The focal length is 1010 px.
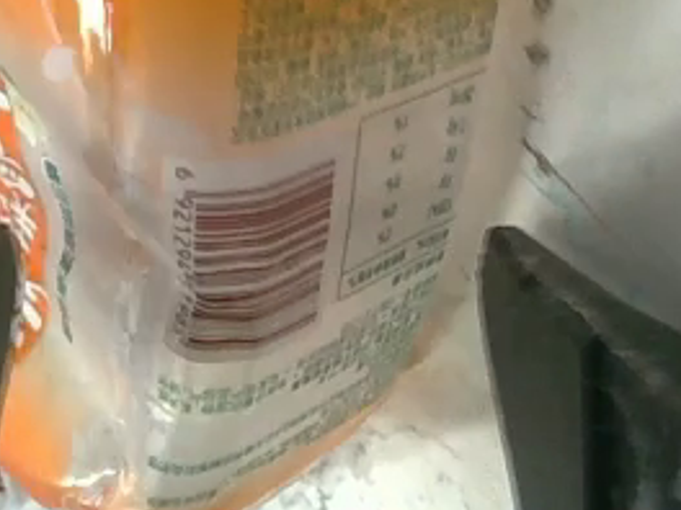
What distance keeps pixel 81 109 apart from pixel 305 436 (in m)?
0.07

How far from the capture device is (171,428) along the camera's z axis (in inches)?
5.55

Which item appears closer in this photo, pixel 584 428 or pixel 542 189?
pixel 584 428

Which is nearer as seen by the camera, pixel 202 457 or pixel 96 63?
pixel 96 63

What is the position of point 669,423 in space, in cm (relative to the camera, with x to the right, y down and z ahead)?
(2.5, 1.3, 8.2)

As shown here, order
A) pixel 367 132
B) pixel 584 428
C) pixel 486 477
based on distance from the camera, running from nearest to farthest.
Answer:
pixel 584 428 → pixel 367 132 → pixel 486 477

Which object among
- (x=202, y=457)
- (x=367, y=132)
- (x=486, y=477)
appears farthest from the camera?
(x=486, y=477)

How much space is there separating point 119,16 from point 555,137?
0.07 metres

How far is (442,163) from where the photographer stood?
0.450 feet

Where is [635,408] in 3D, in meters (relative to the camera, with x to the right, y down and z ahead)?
(0.024, 0.012, 0.087)

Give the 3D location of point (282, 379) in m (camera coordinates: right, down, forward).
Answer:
(-0.008, 0.017, 0.144)

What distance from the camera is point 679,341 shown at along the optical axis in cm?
10.2

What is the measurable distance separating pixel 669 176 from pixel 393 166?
36mm

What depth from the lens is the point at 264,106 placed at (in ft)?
0.36

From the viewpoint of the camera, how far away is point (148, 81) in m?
0.10

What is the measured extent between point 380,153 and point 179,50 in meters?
0.03

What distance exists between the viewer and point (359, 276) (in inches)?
5.52

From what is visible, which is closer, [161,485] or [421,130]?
[421,130]

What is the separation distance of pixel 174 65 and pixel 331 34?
0.02 meters

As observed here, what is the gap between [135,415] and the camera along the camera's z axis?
0.469ft

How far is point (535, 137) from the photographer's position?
0.492 ft

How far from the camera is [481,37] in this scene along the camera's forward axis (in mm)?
128

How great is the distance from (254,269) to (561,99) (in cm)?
5.1
